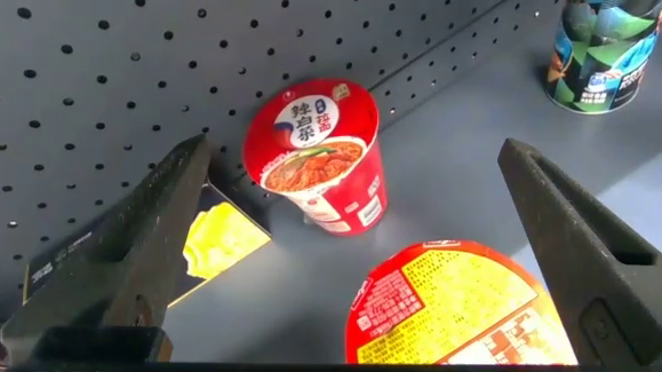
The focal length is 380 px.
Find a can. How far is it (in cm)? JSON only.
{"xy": [313, 161], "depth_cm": 24.6}
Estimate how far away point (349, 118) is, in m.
0.26
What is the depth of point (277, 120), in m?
0.28
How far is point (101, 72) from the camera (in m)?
0.23
